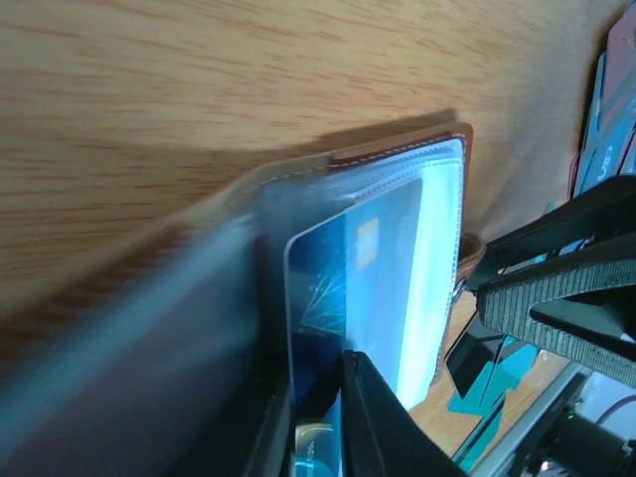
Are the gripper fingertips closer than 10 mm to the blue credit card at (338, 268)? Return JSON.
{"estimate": false}

